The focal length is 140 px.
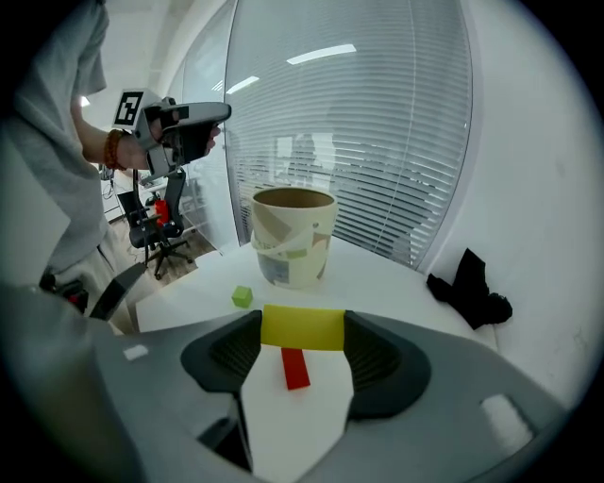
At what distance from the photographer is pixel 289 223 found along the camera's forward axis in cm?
22.2

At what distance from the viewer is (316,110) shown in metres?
0.390

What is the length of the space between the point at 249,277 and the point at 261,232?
13.9 centimetres

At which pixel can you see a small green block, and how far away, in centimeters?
(243, 297), 24.4 centimeters

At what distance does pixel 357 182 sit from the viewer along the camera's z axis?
0.435 metres

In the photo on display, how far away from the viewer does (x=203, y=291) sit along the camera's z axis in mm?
273

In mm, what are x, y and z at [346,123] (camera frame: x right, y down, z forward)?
(134, -368, 364)

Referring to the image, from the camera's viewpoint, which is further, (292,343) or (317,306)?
(317,306)

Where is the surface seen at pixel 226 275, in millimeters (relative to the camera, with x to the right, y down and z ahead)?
(-189, 88, 320)

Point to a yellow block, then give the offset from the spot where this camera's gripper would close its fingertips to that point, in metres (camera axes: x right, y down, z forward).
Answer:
[302,327], offset (0.006, 0.007, -0.018)

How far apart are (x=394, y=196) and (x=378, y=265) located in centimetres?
21.7

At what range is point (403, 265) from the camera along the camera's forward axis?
0.438 m

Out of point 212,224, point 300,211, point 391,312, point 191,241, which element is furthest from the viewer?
point 191,241

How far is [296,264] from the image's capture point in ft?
0.882

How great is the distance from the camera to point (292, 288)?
0.305m

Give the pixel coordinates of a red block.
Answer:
(294, 369)

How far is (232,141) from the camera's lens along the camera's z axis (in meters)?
0.668

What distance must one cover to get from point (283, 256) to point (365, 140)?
0.415 meters

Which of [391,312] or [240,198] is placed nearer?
[391,312]

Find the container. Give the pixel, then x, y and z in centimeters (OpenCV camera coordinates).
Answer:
(293, 250), at (-1.8, 1.8, 25.0)

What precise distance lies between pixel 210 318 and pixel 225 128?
3.127 ft
